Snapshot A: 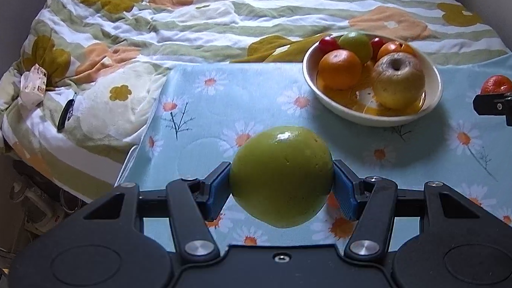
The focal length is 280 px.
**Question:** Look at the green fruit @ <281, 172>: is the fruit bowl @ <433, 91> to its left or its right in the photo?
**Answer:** Right.

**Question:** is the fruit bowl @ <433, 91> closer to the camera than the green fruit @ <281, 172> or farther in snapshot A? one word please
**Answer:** Farther.

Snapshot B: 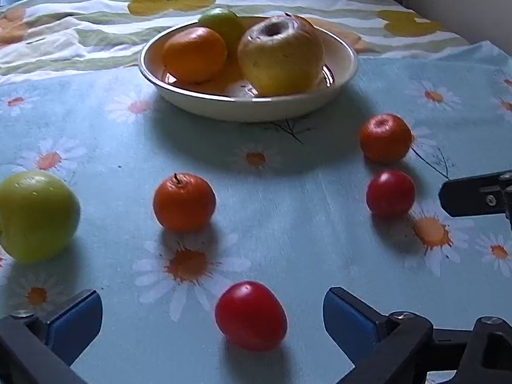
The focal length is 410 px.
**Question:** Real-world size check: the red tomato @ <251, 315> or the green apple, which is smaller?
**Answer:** The red tomato.

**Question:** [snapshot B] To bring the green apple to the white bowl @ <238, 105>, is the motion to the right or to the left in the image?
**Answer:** Right.

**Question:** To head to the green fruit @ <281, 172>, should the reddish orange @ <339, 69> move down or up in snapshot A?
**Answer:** Down.

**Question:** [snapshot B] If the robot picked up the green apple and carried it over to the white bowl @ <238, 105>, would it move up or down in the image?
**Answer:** Up.

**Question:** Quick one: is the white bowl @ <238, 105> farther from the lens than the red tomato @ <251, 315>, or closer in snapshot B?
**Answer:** Farther.

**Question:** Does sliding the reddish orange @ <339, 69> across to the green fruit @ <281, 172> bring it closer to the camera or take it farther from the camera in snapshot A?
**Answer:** Closer.

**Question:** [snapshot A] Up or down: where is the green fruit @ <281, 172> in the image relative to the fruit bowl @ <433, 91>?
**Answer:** Down.

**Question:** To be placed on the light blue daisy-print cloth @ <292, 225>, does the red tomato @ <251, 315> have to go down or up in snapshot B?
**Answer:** Up.

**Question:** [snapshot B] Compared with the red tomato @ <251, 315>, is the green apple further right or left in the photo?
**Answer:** Left.

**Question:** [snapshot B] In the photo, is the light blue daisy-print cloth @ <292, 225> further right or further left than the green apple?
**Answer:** Right.

